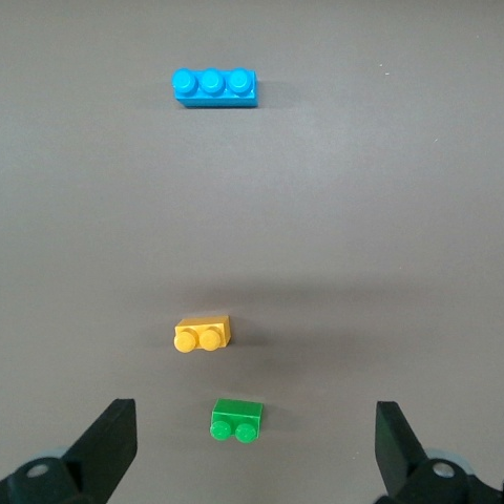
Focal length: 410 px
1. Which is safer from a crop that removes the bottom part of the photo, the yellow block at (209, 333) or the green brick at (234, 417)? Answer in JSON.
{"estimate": "the yellow block"}
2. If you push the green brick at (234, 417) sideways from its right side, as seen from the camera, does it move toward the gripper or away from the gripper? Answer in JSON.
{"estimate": "away from the gripper"}
